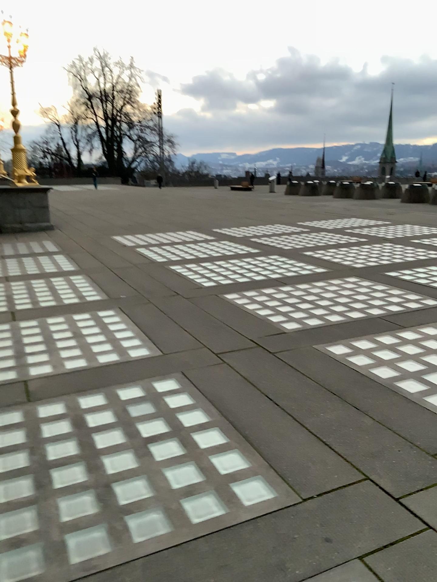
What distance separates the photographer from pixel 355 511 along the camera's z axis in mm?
2238

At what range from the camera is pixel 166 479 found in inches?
99.6

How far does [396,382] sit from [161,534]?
2178 mm

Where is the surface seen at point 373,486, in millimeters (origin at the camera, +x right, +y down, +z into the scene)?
(770, 1000, 2406)

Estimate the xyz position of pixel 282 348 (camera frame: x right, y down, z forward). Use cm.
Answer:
(58, 56, 433)

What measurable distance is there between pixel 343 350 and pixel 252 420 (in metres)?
1.48

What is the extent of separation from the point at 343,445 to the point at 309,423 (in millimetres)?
301

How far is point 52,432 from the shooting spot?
295cm

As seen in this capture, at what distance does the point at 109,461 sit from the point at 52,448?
0.37 metres

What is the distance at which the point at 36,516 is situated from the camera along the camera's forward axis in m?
2.25

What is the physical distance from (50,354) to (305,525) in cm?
277

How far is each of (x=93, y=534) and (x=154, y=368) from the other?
1.80 metres

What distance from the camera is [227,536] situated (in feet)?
6.93

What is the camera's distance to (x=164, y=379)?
3715 millimetres

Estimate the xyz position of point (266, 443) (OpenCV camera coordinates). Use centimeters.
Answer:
(28, 92, 281)

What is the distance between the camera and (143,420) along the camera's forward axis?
3107 mm

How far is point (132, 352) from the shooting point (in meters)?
4.27

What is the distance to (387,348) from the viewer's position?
4266 millimetres
